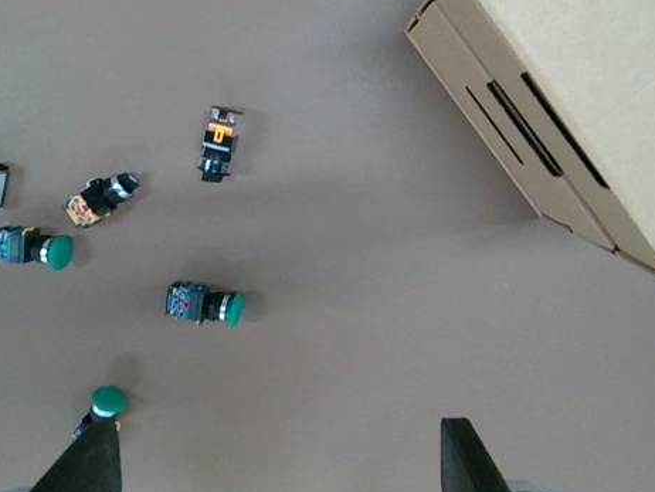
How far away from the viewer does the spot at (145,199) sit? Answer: approximately 58.9 centimetres
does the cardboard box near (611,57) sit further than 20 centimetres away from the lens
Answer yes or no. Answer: yes
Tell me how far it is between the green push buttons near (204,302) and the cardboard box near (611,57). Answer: approximately 44.0 centimetres
